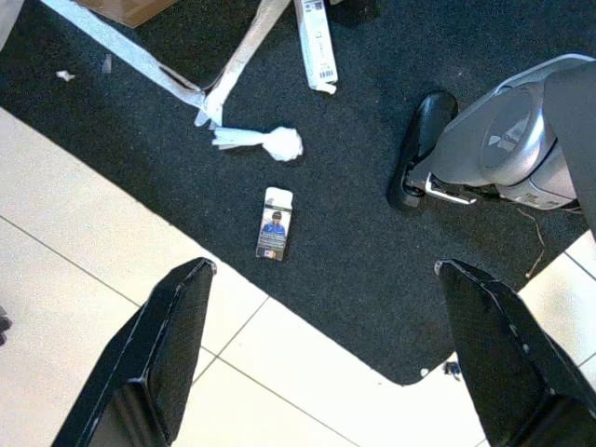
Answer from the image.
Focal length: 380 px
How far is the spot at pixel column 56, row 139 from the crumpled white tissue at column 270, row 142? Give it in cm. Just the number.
36.7

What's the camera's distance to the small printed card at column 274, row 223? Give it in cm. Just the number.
65.0

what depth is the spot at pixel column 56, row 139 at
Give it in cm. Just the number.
62.8

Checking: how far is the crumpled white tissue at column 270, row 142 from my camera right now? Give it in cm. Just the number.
60.1

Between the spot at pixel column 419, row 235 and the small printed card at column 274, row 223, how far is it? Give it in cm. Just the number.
25.8

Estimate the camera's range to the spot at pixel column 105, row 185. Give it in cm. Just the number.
65.3

